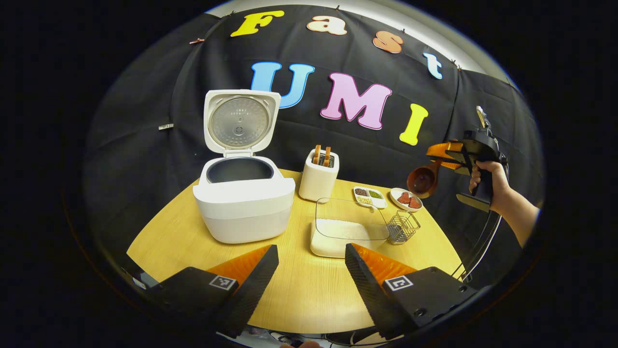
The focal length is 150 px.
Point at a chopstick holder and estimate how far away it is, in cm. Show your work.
Location: (318, 180)
Opposite edges: (303, 170), (336, 178)
Size in the image = √((336 − 303)² + (178 − 170)²) = 34 px
True size ≈ 12.0 cm
Distance = focal length × true size ÷ size in the image = 150 × 12.0 ÷ 34 = 52.9 cm
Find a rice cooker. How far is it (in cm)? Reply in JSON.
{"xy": [244, 205], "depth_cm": 27.1}
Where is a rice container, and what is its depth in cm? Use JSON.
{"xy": [348, 232], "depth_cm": 44.6}
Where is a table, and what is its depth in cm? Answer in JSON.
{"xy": [299, 290], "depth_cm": 25.7}
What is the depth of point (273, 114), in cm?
45.4
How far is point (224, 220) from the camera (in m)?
0.271
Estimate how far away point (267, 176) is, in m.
0.449
